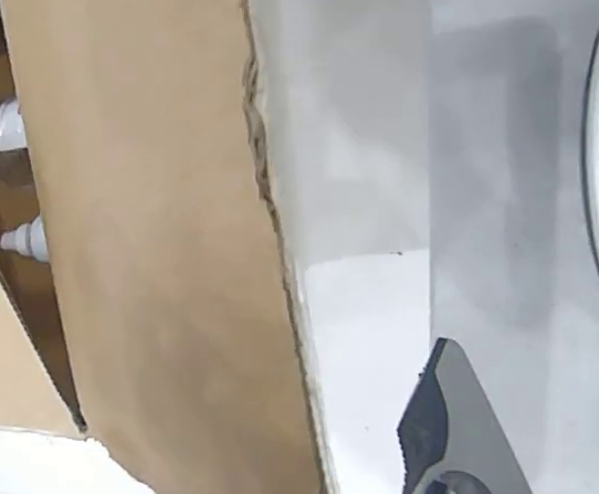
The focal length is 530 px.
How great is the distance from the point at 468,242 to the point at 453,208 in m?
0.056

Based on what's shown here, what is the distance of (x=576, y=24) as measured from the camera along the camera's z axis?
2.619ft

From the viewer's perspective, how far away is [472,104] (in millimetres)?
851

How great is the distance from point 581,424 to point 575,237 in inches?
10.77

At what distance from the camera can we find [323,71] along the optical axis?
29.7 cm

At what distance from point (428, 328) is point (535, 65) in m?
0.645

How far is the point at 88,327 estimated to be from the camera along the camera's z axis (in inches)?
6.34

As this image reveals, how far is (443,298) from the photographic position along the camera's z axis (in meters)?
0.892

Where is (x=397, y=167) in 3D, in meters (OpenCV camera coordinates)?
(0.047, -0.039, 0.289)

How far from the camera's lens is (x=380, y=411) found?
0.306 metres

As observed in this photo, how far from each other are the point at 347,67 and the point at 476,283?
646mm

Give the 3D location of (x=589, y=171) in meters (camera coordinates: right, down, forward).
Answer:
(0.268, -0.068, 0.572)

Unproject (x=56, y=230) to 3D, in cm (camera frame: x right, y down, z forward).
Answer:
(-7.8, -0.7, 16.3)

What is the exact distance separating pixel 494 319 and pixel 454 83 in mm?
351

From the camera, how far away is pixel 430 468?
0.331 feet

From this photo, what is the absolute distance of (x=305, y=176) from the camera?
308mm

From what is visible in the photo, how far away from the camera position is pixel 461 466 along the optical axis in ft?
0.316
